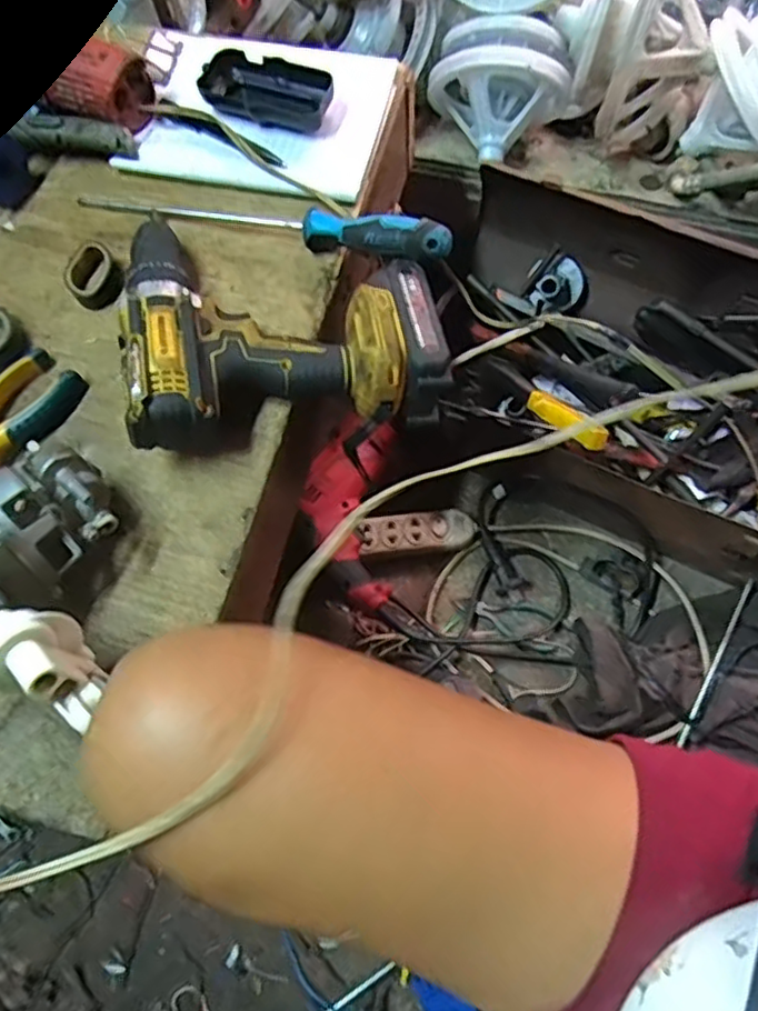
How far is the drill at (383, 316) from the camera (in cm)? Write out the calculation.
Endpoints: (120, 337), (446, 339)
Real size ≈ 23.0 cm
Size in the image = sqrt((446 - 120)^2 + (339 - 337)^2) = 326 px
Focal length ≈ 700 px
Depth = focal length * real size / size in the image = 700 * 23.0 / 326 = 49.4 cm
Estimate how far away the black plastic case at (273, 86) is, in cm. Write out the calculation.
Endpoints: (200, 74), (327, 110)
Real size ≈ 11.0 cm
Size in the image = sqrt((327 - 200)^2 + (110 - 74)^2) = 132 px
Depth = focal length * real size / size in the image = 700 * 11.0 / 132 = 58.3 cm
